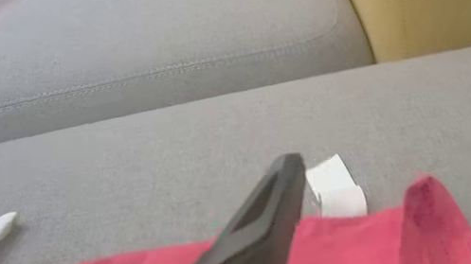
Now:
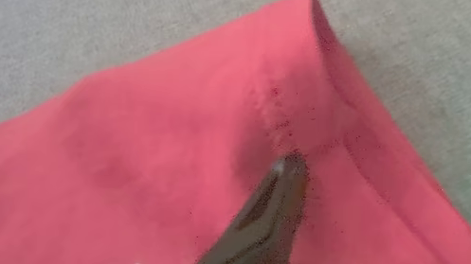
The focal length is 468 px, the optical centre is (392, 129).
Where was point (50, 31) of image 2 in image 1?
hidden
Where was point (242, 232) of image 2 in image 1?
on the gripper
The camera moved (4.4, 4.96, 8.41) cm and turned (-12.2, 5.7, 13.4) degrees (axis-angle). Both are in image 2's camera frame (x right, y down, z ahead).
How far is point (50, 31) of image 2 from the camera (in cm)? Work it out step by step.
In image 1: hidden, so can't triangulate
Depth ≈ 19.2 cm
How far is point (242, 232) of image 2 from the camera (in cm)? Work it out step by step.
In image 1: it moves with the camera, so can't triangulate
Depth ≈ 8.5 cm
